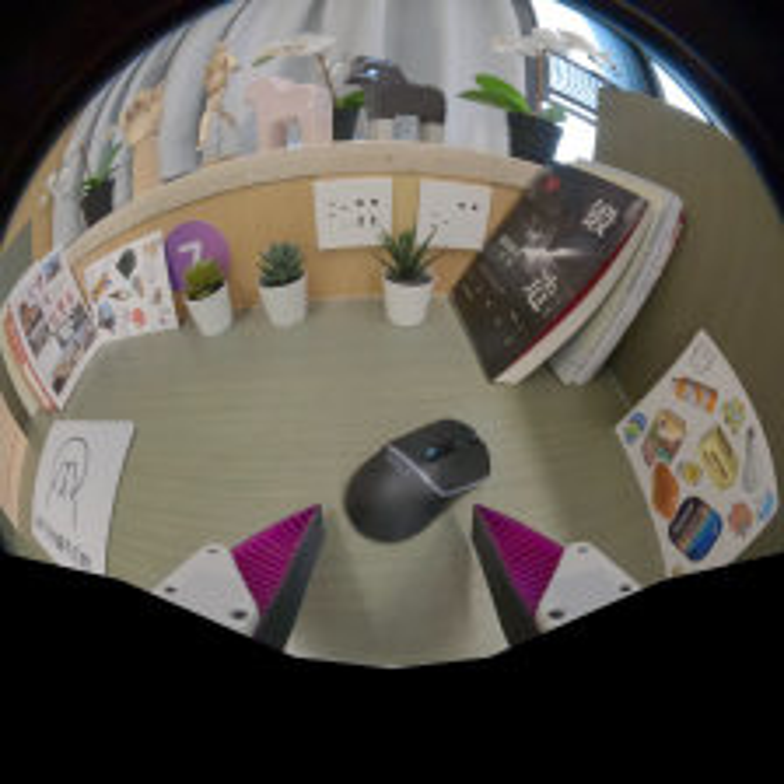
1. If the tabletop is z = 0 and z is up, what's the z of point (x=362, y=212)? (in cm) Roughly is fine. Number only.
12
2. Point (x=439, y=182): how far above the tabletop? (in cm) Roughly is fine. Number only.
16
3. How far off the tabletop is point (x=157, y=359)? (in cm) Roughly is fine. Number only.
0
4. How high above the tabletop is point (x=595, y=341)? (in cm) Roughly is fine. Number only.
6
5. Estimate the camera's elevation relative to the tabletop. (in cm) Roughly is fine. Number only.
20
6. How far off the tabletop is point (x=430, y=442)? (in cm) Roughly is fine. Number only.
3
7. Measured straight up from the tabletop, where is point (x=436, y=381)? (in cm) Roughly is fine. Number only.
0
